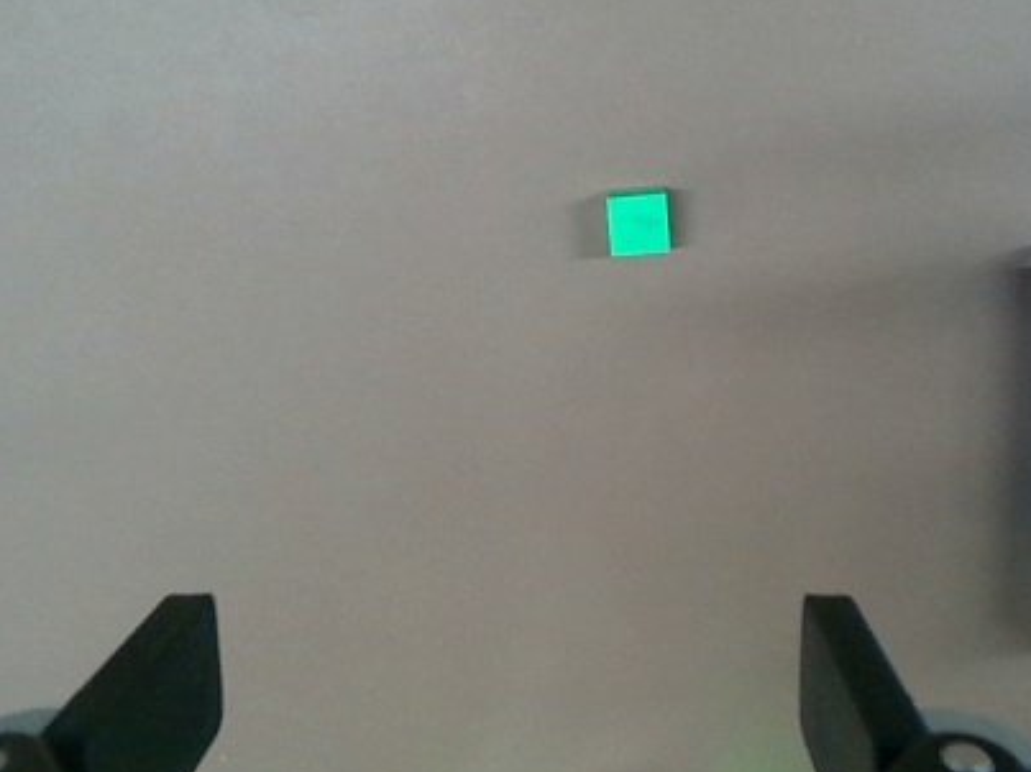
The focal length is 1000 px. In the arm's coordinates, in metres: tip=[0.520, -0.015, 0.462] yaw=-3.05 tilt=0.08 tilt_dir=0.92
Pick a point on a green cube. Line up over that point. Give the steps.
Green cube: pixel (635, 213)
Going straight down, the gripper lands at: (595, 280)
Gap right in the image ≈ 0.026 m
Gap up in the image ≈ 0.042 m
Image right, in the arm's axes = (cos(yaw), sin(yaw)) = (cos(-3.05), sin(-3.05)) = (-0.996, -0.091)
Image up, in the arm's axes = (-sin(yaw), cos(yaw)) = (0.091, -0.996)
Move = gap right · image right + gap up · image up = 0.026 · (-0.996, -0.091) + 0.042 · (0.091, -0.996) = (-0.022, -0.044) m
Target = tip + move = (0.520, -0.015) + (-0.022, -0.044) = (0.498, -0.059) m
Length of the move = √((-0.022)² + (-0.044)²) = 0.049 m
Lined up to begin with (within 0.02 m)? 0.049 ≥ 0.02, so no
